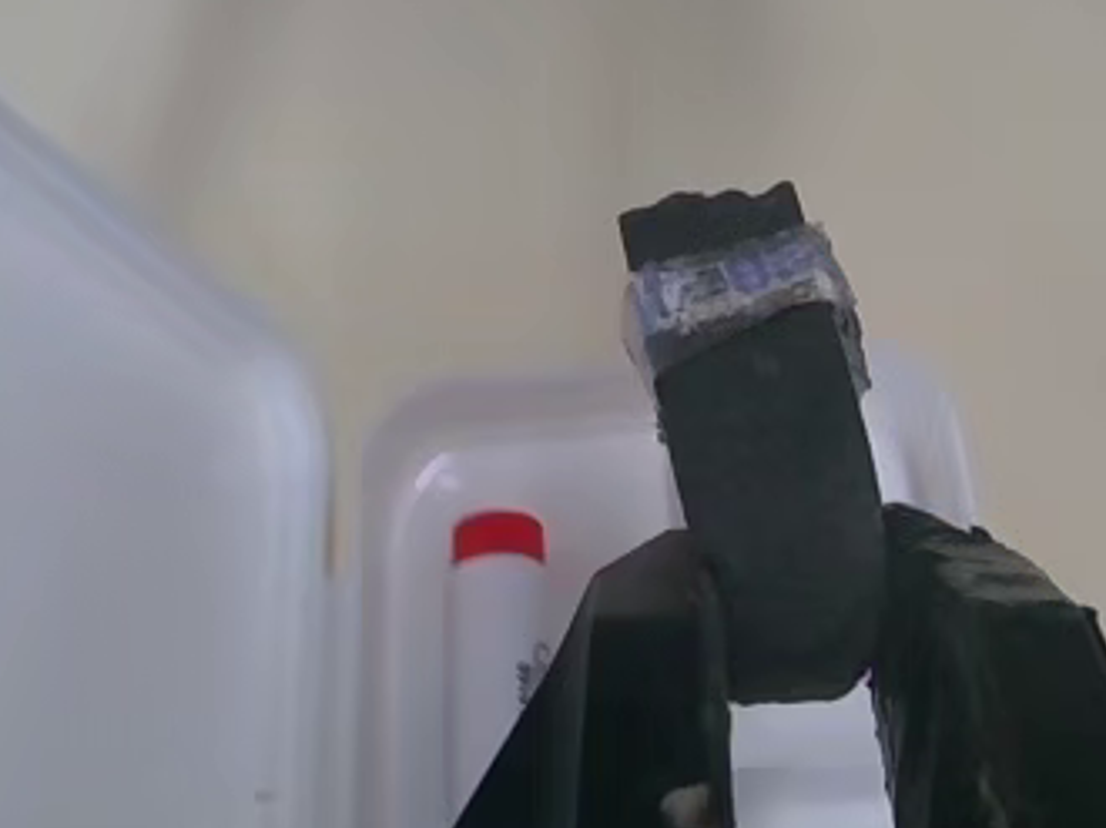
The physical width of the small black stick comes out to 13 mm.
